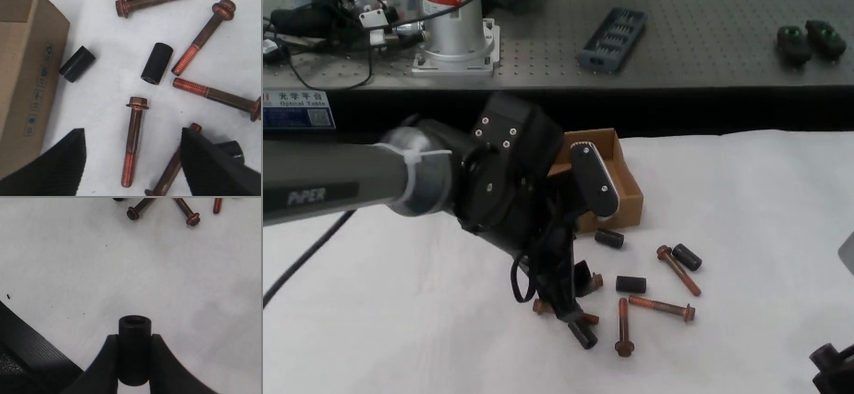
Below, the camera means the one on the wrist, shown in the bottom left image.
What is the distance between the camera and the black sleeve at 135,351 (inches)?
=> About 4.0 inches
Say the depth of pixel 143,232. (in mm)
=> About 300 millimeters
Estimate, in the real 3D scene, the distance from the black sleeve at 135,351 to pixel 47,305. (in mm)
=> About 233 millimeters
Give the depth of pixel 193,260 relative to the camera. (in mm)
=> About 287 millimeters
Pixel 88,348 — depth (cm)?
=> About 28.3 centimeters
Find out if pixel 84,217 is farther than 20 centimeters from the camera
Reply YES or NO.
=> YES
